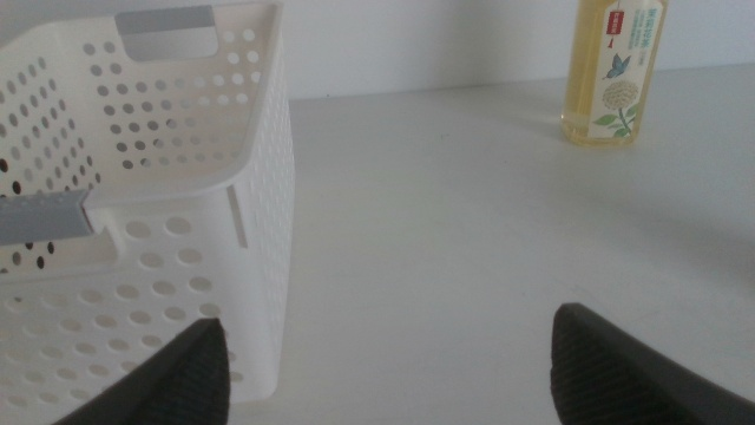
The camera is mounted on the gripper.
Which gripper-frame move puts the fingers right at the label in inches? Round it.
8 inches to the right, 1 inch up, 13 inches forward

